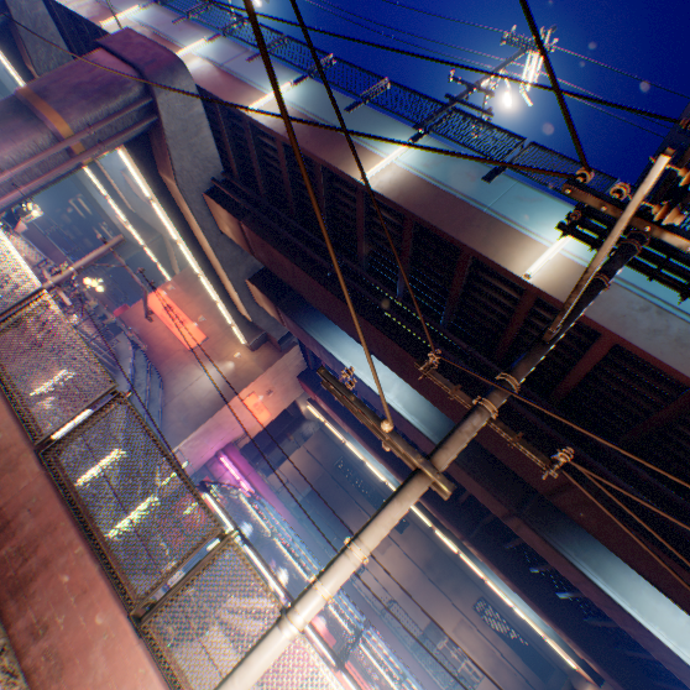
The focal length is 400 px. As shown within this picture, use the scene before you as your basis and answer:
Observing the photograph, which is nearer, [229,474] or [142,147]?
[142,147]

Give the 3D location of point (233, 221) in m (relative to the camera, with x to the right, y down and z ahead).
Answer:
(-4.47, -4.90, 16.11)

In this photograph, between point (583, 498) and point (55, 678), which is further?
point (583, 498)

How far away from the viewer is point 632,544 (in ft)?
30.6

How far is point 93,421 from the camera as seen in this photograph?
17.0ft

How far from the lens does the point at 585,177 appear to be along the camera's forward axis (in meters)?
3.18

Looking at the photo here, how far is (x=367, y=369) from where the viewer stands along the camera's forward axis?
17.7m

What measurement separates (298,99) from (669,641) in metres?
20.5

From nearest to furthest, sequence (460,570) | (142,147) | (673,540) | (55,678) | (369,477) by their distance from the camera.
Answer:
(55,678), (673,540), (142,147), (460,570), (369,477)

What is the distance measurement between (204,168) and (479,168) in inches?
424

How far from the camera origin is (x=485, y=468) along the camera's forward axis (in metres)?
15.0

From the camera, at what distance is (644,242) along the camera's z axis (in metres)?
4.94

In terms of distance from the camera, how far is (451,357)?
11116 millimetres

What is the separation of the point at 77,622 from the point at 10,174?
13233 mm

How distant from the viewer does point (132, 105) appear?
43.3ft

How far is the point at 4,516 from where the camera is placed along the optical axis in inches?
184

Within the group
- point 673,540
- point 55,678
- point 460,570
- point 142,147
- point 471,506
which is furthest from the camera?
point 460,570

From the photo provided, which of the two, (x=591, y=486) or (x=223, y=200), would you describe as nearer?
(x=591, y=486)

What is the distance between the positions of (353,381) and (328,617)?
24214 millimetres

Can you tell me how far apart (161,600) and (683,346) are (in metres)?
9.29

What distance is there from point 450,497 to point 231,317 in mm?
17797

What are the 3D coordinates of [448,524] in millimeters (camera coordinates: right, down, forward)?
(6673, 11631, 25023)

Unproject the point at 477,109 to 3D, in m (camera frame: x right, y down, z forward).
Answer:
(4.14, -7.29, 12.46)
